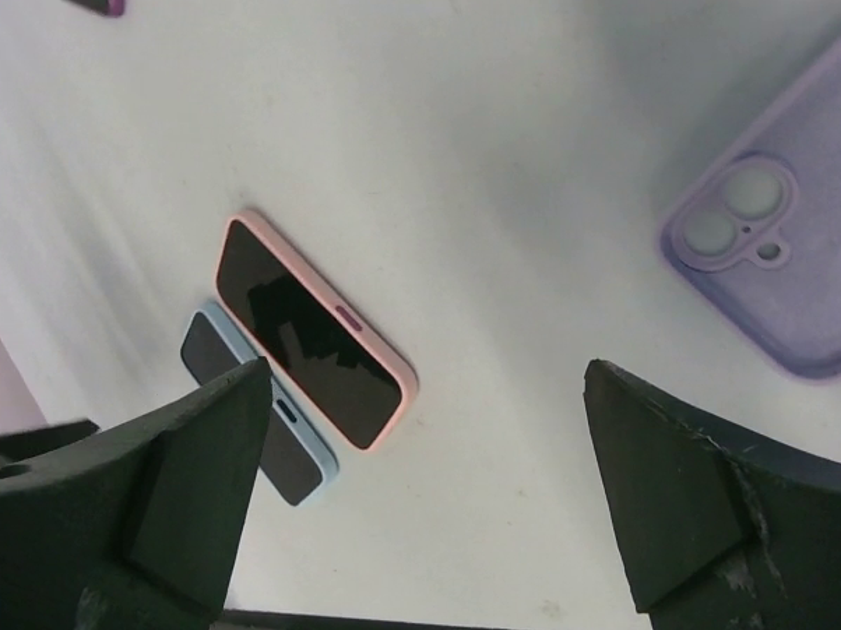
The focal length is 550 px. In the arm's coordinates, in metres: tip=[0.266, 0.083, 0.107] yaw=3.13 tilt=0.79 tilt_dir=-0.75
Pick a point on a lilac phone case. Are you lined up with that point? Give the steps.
Lilac phone case: pixel (803, 302)
Where the gripper would land if it went straight down: (567, 282)
Gap right in the image ≈ 0.079 m
Gap up in the image ≈ 0.011 m, after correcting for the viewing angle (in raw pixels, the point is below the landing spot)
Image right, in the arm's axes = (cos(yaw), sin(yaw)) = (cos(3.13), sin(3.13)) = (-1.000, 0.012)
Image up, in the arm's axes = (-sin(yaw), cos(yaw)) = (-0.012, -1.000)
Move = gap right * image right + gap up * image up = 0.079 * (-1.000, 0.012) + 0.011 * (-0.012, -1.000) = (-0.079, -0.010) m
Goal = tip + move = (0.266, 0.083) + (-0.079, -0.010) = (0.187, 0.073) m
Length of the move = sqrt((-0.079)^2 + (-0.010)^2) = 0.080 m
Lined up (within 0.02 m)? 0.080 >= 0.02, so no
